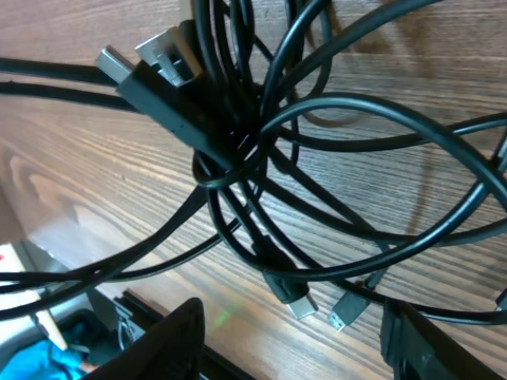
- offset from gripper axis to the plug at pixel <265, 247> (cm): 1.0 left, 1.3 up
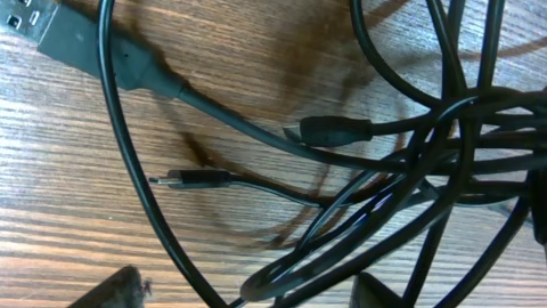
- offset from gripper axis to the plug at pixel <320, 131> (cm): 2.5 right, 2.4 up
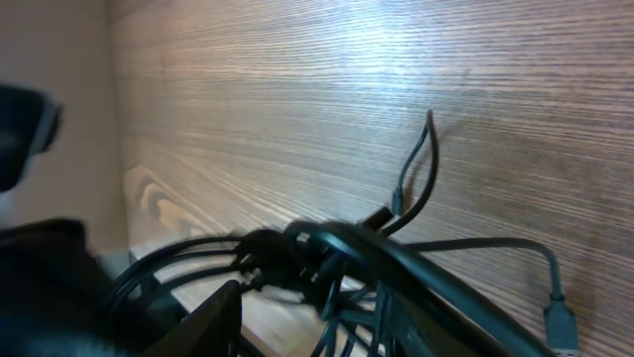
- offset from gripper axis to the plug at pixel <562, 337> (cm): 14.8 right, 9.4 down
